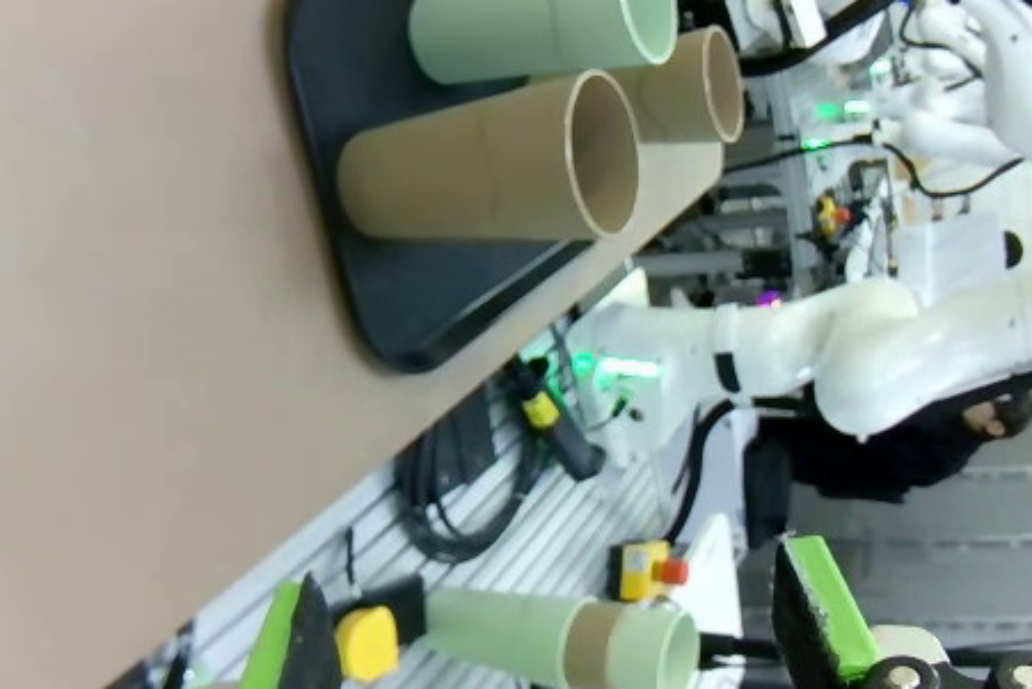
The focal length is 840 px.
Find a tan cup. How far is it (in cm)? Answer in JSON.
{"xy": [534, 161], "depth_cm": 39.3}
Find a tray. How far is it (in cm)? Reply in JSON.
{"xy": [422, 296], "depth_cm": 53.9}
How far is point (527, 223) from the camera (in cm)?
41.6
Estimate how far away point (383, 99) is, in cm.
51.3
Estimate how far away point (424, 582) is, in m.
0.731
